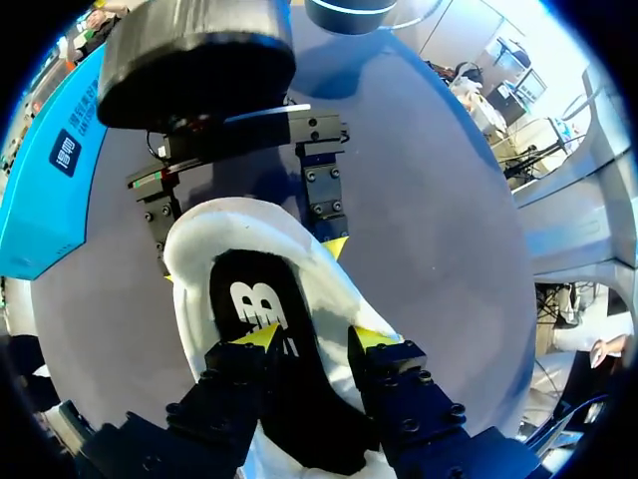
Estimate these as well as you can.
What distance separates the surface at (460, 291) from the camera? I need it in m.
Approx. 0.190m

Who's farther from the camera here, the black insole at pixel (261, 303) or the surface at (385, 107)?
The surface at (385, 107)

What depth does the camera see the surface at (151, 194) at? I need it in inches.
Approx. 3.6in

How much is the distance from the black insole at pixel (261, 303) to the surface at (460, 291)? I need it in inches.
Approx. 8.0in

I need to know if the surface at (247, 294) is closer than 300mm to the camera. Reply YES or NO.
YES

